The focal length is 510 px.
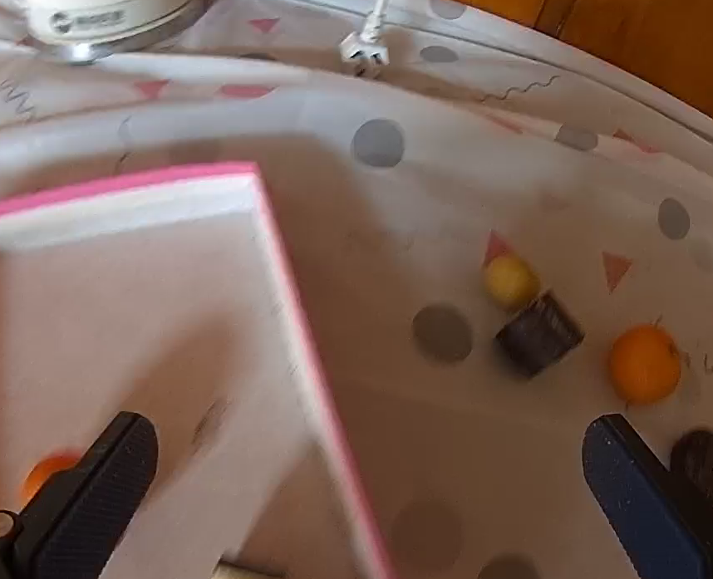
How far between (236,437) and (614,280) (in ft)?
0.749

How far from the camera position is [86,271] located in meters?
0.215

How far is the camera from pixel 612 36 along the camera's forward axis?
14.18 inches

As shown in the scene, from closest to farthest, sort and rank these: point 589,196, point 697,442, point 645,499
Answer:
point 645,499 < point 697,442 < point 589,196

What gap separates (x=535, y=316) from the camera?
21.2cm

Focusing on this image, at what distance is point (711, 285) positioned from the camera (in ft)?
0.978

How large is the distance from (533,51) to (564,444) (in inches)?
12.36

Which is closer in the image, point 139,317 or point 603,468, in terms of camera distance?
point 603,468

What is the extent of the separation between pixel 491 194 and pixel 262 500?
0.209 m

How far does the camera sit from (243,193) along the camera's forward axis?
0.779 feet

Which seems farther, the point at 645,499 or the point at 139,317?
the point at 139,317

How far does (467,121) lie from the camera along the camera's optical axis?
0.288 meters

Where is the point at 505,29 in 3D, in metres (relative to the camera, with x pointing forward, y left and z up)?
(0.366, -0.121, 0.212)

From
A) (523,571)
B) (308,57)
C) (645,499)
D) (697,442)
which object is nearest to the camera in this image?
(645,499)

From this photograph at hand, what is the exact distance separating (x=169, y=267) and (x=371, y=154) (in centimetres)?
12.9

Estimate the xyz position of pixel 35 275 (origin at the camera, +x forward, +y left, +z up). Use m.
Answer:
(0.208, 0.152, 0.005)

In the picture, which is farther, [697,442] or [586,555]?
[697,442]

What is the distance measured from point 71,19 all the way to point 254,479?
0.317 metres

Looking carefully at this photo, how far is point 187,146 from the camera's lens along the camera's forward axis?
262 mm

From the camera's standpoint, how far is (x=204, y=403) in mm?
195

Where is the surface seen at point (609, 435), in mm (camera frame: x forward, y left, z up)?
(96, -53, -32)

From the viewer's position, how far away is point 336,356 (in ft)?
0.713
